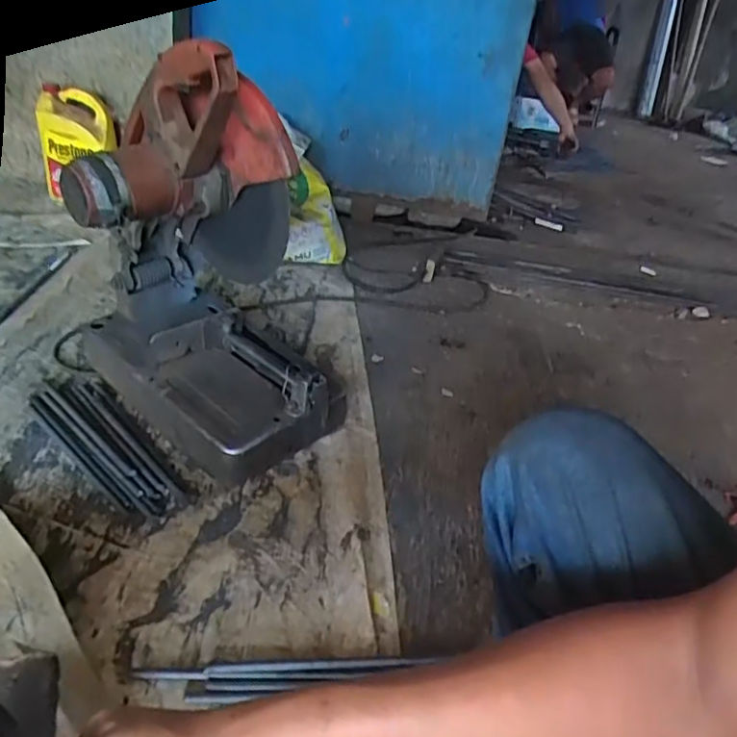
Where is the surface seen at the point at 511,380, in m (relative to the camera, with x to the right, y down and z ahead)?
(0.286, 0.024, 1.248)

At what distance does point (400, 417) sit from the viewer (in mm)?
1151

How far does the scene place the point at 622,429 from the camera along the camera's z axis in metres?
0.42

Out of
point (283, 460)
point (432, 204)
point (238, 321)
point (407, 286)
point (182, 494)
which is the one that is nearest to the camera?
point (182, 494)

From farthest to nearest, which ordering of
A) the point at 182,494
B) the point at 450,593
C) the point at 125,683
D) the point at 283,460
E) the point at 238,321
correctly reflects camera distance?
the point at 238,321 > the point at 283,460 > the point at 182,494 > the point at 450,593 > the point at 125,683

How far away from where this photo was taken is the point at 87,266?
143.5cm

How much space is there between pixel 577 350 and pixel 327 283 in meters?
0.62

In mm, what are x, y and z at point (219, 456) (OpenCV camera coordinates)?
(-221, 131, 927)

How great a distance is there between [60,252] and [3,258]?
0.401 feet

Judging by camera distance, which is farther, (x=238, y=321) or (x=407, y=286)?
(x=407, y=286)

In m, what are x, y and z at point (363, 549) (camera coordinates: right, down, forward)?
(-0.007, 0.249, 0.856)

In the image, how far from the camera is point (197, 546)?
849 millimetres

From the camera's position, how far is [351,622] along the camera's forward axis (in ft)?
2.53

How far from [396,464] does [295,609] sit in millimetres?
324

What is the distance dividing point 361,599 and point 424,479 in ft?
0.86

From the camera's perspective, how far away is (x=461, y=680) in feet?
1.03

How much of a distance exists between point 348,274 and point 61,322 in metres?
0.70

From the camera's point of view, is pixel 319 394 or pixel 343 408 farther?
pixel 343 408

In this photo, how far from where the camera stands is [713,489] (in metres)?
1.05

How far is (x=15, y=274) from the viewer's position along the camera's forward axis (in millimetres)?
1378

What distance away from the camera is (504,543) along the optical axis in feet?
1.39

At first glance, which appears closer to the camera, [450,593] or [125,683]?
[125,683]

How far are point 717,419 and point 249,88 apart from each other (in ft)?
3.36
